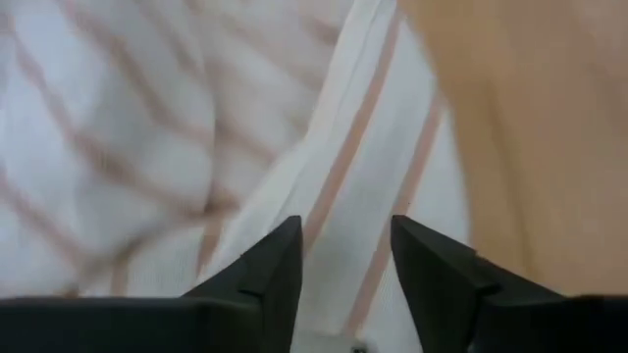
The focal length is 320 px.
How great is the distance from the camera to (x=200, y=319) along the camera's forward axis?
36 millimetres

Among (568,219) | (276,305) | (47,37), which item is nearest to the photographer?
(276,305)

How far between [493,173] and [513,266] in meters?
0.046

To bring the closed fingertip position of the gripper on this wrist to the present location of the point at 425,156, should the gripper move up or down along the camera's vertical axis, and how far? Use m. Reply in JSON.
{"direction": "up", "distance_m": 0.031}

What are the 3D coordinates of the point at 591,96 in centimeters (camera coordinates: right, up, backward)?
(15.3, 4.6, -17.5)

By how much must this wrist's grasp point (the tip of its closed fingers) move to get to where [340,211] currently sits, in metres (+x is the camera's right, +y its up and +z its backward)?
(0.001, 0.004, -0.044)

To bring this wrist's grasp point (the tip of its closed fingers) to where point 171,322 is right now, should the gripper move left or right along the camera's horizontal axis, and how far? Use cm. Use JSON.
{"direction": "left", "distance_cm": 2.7}

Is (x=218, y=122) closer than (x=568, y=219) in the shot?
No

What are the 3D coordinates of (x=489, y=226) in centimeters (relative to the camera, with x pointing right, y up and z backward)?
(8.0, -2.1, -14.6)

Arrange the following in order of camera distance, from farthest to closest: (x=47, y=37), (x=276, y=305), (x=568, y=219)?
1. (x=47, y=37)
2. (x=568, y=219)
3. (x=276, y=305)

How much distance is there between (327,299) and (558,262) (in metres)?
0.102

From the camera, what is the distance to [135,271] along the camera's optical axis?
0.151 meters

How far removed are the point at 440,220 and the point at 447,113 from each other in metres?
0.064

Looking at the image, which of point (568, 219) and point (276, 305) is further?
point (568, 219)

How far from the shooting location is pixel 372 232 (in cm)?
15.1

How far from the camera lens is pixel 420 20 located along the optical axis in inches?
8.55

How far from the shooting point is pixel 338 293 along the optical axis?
141 millimetres

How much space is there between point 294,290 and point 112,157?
0.429ft

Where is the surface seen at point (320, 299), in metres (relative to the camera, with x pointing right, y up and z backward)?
(0.002, -0.053, -0.140)

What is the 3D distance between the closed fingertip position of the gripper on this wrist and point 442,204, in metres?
0.068

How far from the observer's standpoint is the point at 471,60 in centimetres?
19.5

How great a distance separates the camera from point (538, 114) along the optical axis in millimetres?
173

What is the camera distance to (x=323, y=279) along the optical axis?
14.3cm

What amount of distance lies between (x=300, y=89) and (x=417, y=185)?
92mm

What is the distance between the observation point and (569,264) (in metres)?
0.135

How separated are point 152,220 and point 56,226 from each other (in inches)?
1.72
